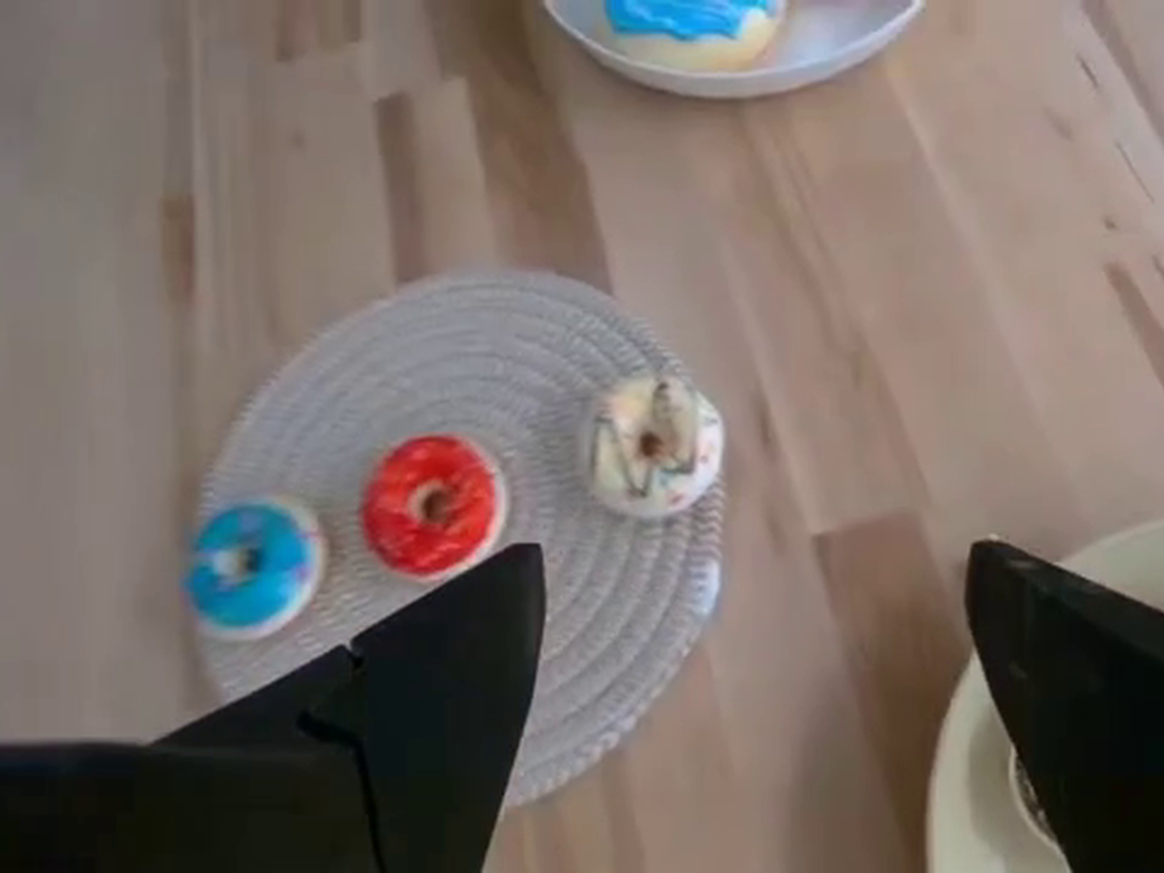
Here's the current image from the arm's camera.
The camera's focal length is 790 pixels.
Operator: Find the depth of the red donut at (432,508).
Robot: Depth: 257 mm.
Operator: Find the depth of the blue donut at (255,571).
Robot: Depth: 260 mm.
Operator: How wide is the blue donut at (255,571) from the gripper's point of view?
Robot: Maybe 44 mm.
Operator: What's the as-the-crow-flies distance from the blue donut at (255,571) to the red donut at (432,508)?
Robot: Estimated: 64 mm.
